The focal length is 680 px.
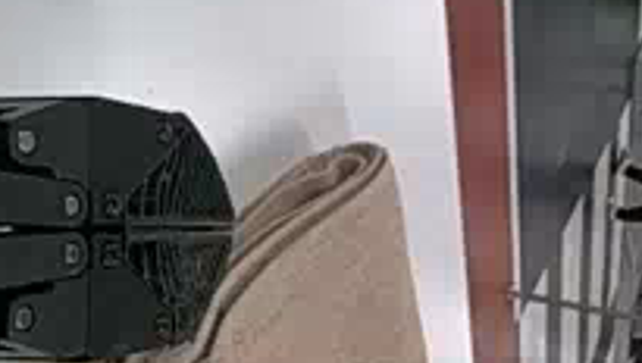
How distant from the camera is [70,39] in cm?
25.8

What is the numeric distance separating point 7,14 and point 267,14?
12.7 centimetres

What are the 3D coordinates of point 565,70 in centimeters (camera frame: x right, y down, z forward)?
(149.3, -69.0, 401.4)

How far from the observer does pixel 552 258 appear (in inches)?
168.77

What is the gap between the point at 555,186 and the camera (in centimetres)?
417.2

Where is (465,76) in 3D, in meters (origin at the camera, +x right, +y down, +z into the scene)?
(0.602, -0.437, 2.800)

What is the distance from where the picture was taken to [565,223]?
4439mm

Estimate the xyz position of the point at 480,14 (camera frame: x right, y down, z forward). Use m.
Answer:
(0.671, -0.703, 2.817)

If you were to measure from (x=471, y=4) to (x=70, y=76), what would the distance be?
2651 millimetres

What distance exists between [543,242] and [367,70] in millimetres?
3888

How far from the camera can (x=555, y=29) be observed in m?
3.737

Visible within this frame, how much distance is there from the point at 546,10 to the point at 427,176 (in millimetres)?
3361

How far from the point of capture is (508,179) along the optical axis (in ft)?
11.153

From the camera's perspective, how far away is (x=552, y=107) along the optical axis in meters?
3.861

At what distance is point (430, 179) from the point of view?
1.698 ft

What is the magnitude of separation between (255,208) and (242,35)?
0.080 meters

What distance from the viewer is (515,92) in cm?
330.3
